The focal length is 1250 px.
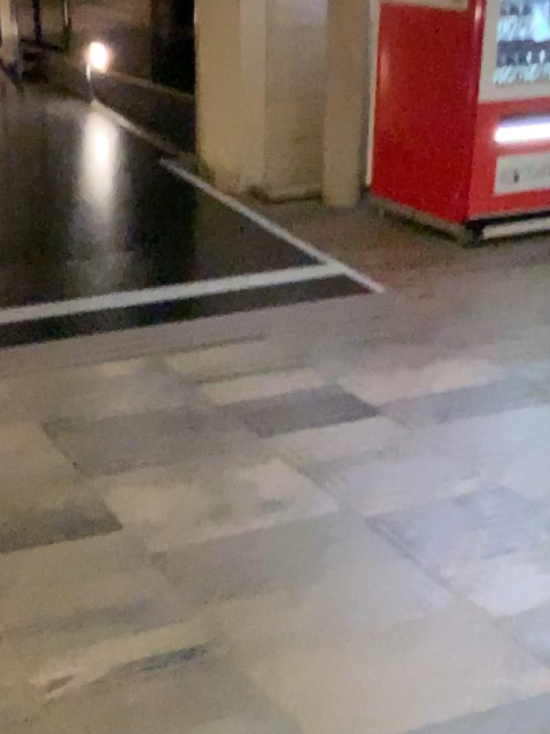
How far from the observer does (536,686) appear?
8.75 ft

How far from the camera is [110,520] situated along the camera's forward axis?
338 centimetres

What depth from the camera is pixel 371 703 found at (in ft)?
8.49

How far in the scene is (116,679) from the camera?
104 inches

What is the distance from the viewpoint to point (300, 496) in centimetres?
353

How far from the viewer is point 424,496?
3.53m

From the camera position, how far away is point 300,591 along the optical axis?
119 inches

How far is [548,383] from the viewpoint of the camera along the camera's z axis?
14.5 feet
